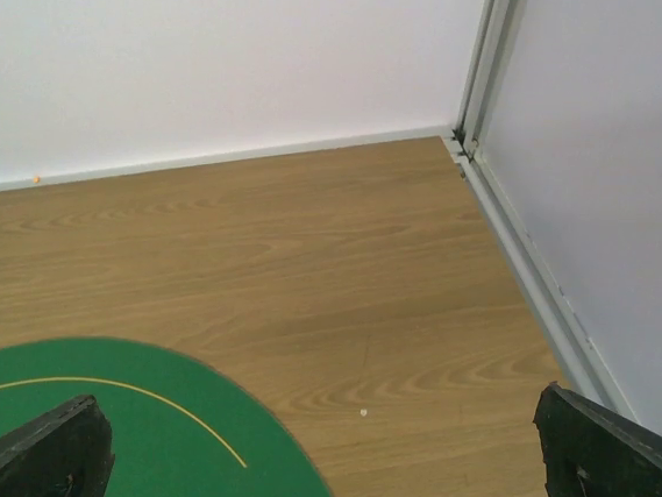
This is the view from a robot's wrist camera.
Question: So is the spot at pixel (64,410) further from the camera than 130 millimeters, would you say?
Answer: No

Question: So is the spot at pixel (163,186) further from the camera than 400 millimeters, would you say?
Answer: Yes

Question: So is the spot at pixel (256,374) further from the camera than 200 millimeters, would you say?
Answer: Yes

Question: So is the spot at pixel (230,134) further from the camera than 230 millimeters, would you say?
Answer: Yes

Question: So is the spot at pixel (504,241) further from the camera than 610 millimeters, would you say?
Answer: No

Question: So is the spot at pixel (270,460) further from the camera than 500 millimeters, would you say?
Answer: No

